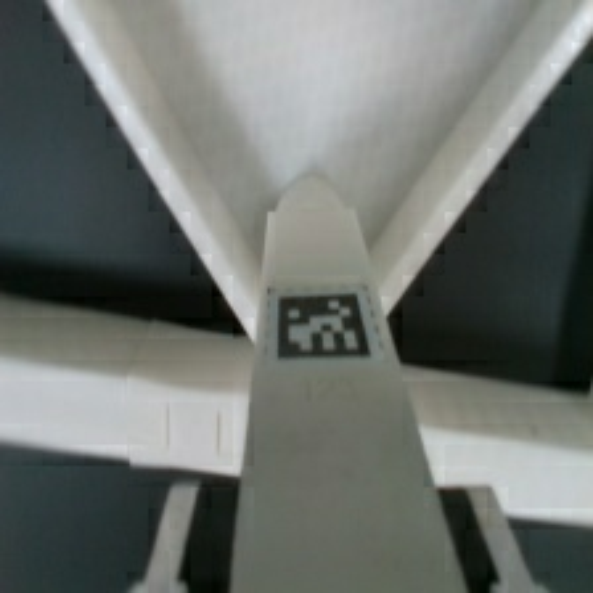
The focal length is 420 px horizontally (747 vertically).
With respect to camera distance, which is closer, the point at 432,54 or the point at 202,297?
the point at 432,54

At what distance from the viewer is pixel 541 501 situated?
17.3 cm

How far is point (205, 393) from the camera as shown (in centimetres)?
16.6

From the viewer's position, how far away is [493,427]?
0.17 meters

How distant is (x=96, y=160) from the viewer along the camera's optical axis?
0.17 metres

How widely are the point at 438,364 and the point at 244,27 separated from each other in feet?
0.39

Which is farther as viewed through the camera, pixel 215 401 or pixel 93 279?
pixel 93 279

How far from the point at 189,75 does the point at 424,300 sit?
11.3 centimetres

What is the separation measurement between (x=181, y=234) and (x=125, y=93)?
44mm

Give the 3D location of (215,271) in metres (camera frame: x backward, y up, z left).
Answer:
(-0.162, 0.004, 0.033)

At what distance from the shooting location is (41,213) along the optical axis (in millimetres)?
180

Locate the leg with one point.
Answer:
[329, 398]

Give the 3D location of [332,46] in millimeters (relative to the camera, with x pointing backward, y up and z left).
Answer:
(-162, 54, -12)

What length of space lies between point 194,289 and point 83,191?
51 millimetres

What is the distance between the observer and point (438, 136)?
0.556 ft

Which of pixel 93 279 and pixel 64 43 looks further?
pixel 93 279

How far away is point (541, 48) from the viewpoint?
15.1 cm

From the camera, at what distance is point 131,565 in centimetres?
22.1
